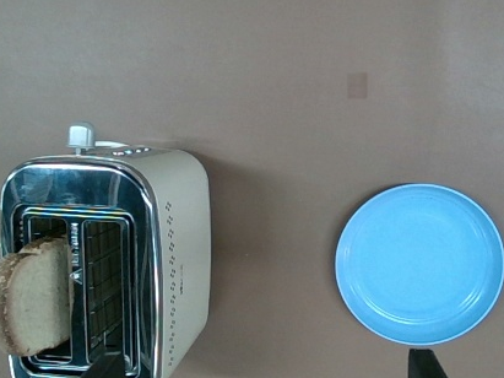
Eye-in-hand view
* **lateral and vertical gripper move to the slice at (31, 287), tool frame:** 0.23 metres to the left, 0.06 metres down
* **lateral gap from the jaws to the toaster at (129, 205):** 0.14 metres to the left
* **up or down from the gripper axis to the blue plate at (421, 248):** down
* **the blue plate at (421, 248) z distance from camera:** 0.58 metres
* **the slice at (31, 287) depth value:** 0.42 metres
